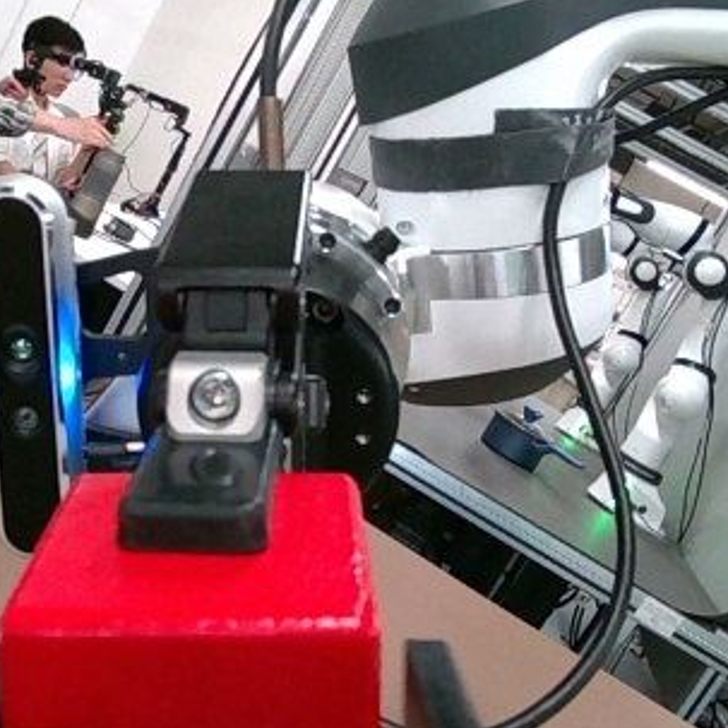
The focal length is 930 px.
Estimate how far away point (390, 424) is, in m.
0.295
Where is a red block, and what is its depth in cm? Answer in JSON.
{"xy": [191, 697], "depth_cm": 11.0}
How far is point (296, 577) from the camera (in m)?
0.117
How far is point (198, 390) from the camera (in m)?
0.136
